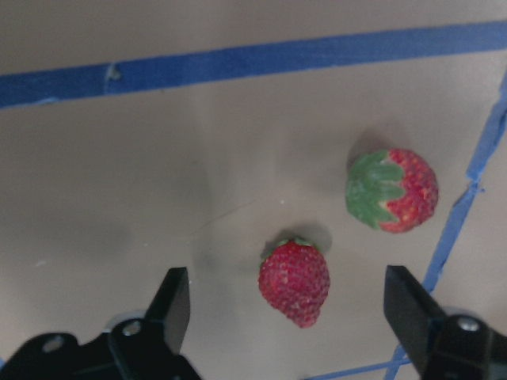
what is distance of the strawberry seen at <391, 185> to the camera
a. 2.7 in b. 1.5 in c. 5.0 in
c
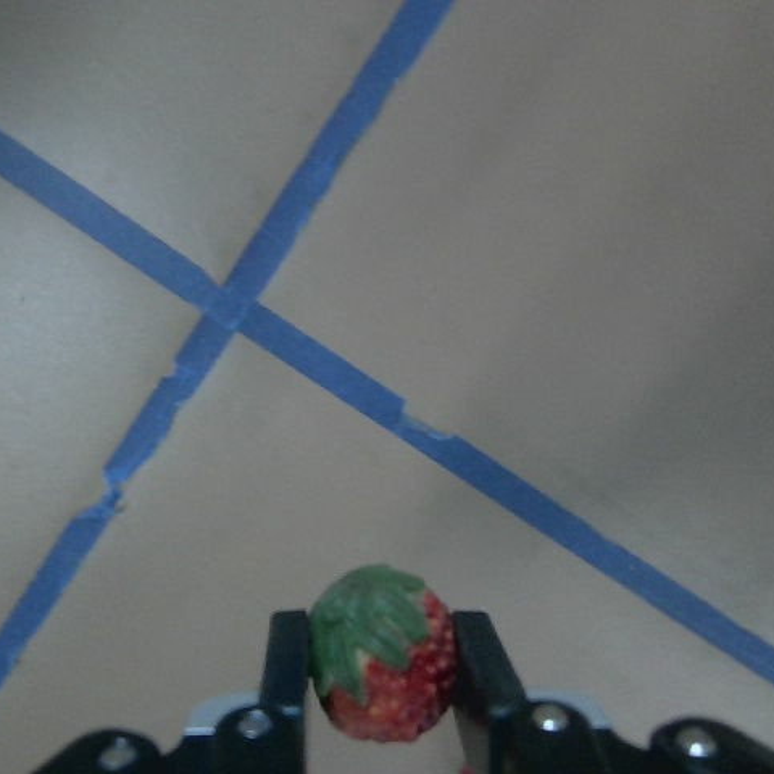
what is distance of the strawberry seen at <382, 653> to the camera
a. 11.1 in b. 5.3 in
b
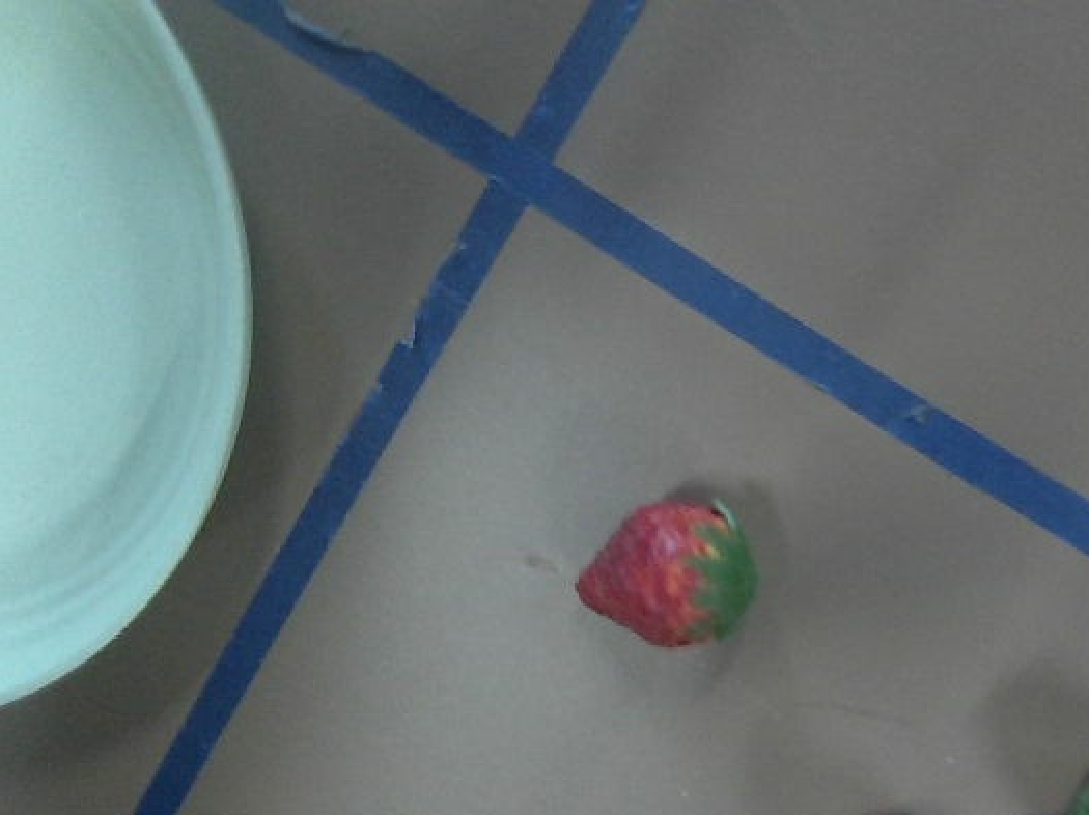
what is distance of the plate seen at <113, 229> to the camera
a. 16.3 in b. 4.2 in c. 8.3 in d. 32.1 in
c
